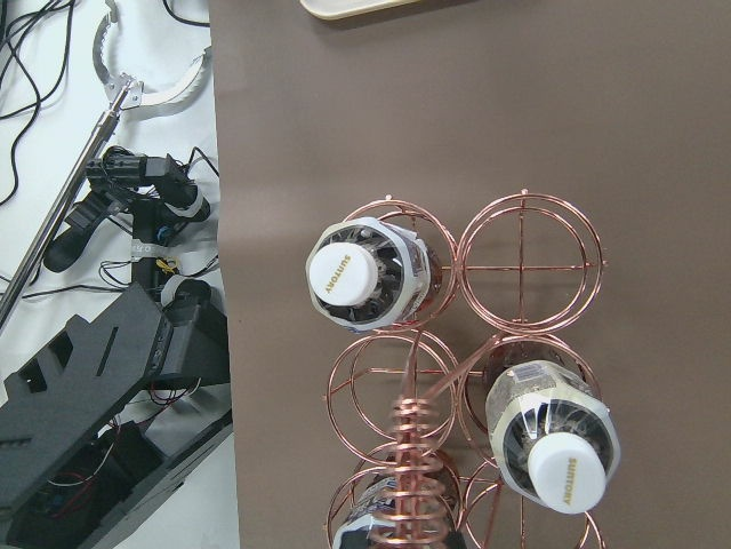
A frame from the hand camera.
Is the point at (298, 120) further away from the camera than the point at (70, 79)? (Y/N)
N
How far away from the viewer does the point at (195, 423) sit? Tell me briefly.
Approximately 609 mm.
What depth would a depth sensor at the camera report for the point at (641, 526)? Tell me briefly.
Somewhere near 437 mm.
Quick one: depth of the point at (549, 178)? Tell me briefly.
Its depth is about 454 mm.
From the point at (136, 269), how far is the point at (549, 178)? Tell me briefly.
About 448 mm apart.
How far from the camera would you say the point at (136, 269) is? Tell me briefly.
It's roughly 601 mm from the lens.
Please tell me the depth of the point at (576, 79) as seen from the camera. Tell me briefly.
450 mm from the camera.
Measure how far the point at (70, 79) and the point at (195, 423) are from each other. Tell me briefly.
Approximately 459 mm.
